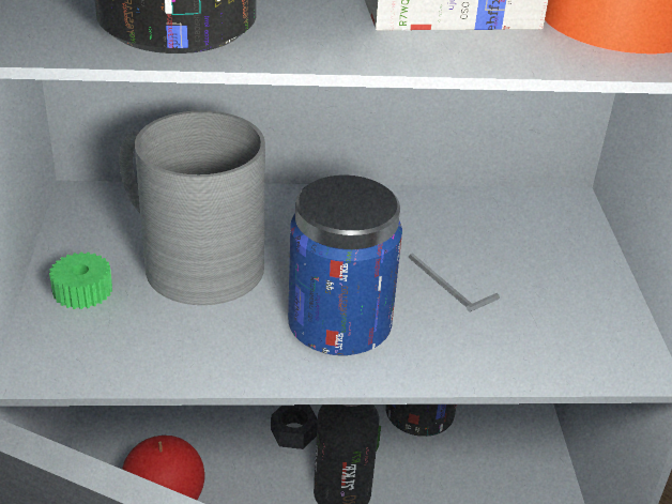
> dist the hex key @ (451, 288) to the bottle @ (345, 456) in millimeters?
177 mm
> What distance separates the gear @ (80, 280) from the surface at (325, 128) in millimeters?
240 mm
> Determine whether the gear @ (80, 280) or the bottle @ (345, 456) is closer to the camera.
the gear
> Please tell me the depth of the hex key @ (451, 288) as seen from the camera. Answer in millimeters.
729 mm
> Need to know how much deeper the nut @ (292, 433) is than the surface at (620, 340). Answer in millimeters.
197 mm
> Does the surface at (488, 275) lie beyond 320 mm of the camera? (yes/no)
yes
